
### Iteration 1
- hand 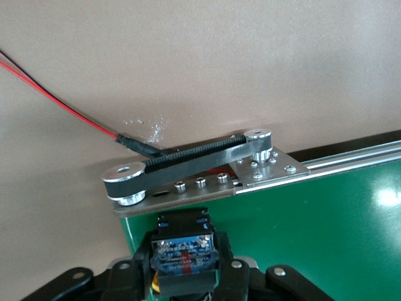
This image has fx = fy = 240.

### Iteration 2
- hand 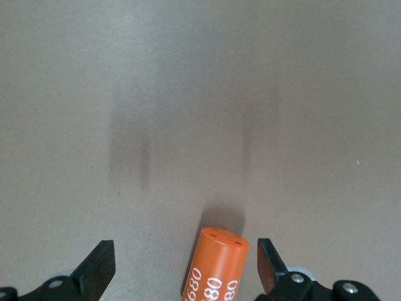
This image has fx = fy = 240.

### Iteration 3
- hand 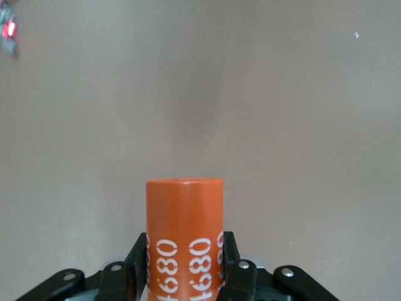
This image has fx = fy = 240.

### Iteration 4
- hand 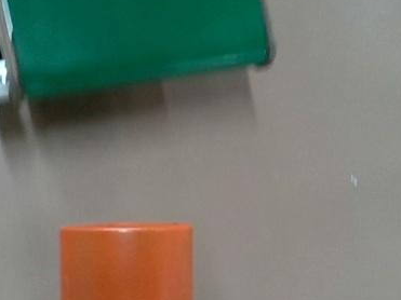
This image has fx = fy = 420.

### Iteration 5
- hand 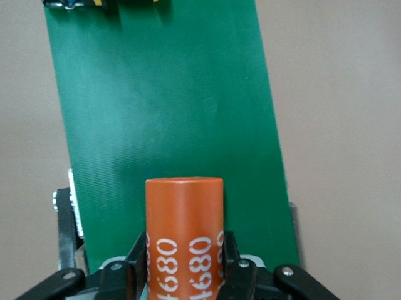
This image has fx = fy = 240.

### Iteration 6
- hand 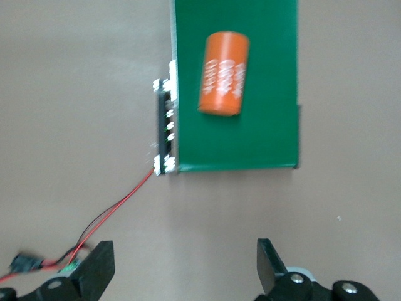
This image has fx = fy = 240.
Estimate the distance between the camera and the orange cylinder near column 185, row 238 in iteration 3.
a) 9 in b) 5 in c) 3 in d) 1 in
b
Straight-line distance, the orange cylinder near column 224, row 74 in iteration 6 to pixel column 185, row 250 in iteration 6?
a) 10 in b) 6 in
a
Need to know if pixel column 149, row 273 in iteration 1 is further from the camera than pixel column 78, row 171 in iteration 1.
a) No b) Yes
a
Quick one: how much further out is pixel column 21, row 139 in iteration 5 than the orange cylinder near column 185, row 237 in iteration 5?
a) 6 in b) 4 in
b
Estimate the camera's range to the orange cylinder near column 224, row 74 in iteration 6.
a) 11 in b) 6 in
a
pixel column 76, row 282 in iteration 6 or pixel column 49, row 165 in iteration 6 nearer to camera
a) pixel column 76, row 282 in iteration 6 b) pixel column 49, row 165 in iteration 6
a
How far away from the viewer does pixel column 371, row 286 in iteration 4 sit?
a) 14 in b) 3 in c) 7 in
a
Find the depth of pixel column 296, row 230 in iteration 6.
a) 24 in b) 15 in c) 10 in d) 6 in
b
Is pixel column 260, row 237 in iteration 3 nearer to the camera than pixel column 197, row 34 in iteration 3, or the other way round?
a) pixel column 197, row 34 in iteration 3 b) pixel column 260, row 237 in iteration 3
a
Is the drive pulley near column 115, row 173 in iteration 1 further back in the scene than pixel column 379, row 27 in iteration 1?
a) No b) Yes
a
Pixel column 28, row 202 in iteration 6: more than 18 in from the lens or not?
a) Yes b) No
b
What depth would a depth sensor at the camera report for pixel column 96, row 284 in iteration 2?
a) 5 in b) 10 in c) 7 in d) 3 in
a
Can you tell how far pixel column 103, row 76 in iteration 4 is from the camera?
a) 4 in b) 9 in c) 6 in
b
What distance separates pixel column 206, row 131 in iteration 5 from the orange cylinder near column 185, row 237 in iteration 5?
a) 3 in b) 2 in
a
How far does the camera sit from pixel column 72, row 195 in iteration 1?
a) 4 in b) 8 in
b
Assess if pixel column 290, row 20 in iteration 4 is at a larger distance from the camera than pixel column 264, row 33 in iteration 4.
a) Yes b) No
a
